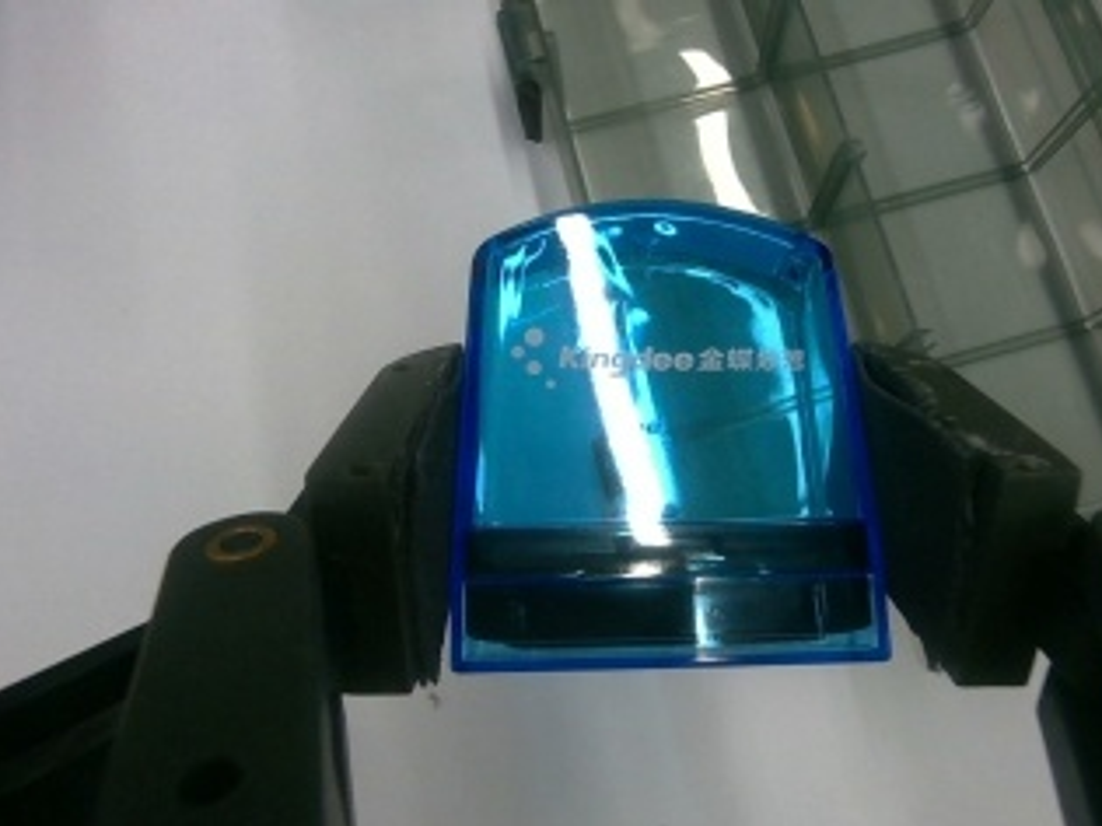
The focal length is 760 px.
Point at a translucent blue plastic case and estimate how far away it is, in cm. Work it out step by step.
Pixel: (662, 439)
Opposite edges: (654, 200), (667, 665)
Size in pixels = √((667 - 654)² + (665 - 200)²) = 465 px
Actual size ≈ 5.4 cm
Depth = focal length · actual size / size in pixels = 760 · 5.4 / 465 = 8.8 cm
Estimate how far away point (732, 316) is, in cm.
9.0
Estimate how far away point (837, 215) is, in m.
0.197
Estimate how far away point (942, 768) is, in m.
0.187
